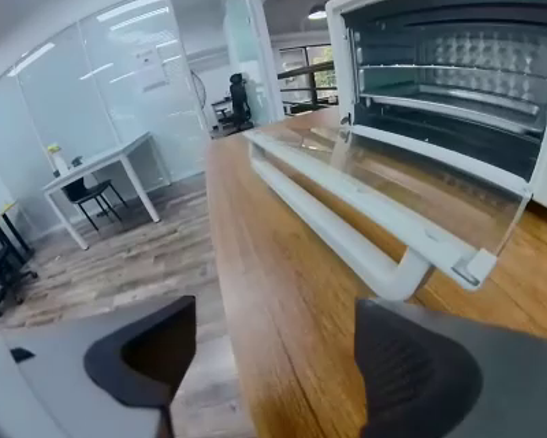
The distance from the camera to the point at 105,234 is 6ft.
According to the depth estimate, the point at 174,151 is 8ft from the camera.
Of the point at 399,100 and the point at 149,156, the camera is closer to the point at 399,100.
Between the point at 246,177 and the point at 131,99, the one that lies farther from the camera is the point at 131,99.
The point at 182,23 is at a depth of 9ft.
